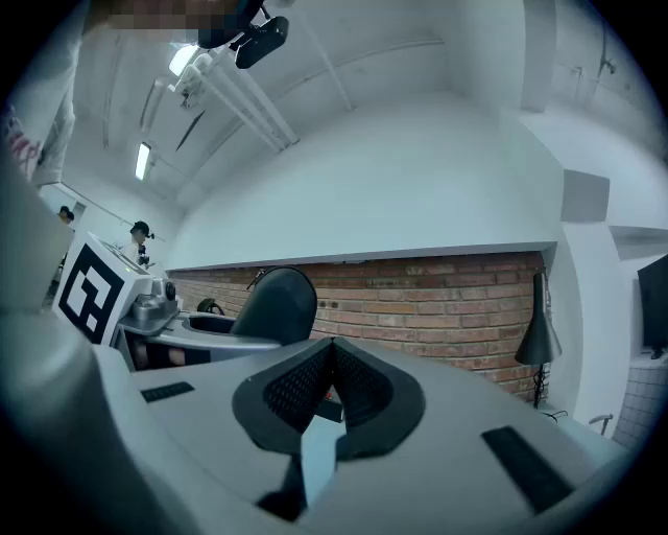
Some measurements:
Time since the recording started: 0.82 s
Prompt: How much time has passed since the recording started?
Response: 0.82 seconds

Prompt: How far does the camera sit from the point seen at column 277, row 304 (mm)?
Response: 129

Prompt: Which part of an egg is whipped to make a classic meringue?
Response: The egg white

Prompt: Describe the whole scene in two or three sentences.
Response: A wide fisheye view shows a white-walled room with a strip of exposed brick, pipes and lights on the ceiling, and a dark lamp to the right. Black gripper jaws and a pale grey casing fill the foreground, with a dark rounded chair back behind them. On the left there is a white box-like object with a black-and-white square marker, and people wearing dark caps are further back.

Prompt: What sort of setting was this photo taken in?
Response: It was taken indoors, in a white room that looks like a workshop or lab.

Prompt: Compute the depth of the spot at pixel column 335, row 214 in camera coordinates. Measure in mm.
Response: 881

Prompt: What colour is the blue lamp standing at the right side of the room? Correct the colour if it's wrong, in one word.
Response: Black

